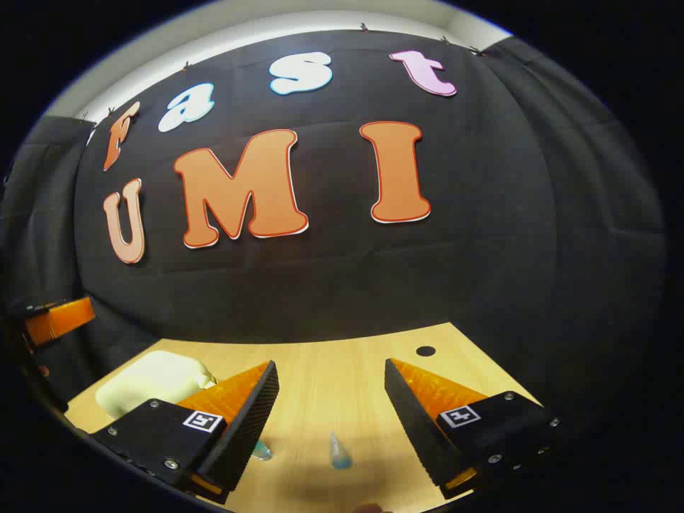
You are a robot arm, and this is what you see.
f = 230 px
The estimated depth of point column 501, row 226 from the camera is 59.2 cm.
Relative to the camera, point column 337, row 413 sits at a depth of 35.3 cm.
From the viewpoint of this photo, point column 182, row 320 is 62.3 cm away.
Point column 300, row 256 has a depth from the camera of 58.5 cm.
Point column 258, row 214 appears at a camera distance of 54.2 cm.
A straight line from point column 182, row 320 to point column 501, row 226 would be 111.2 cm long.
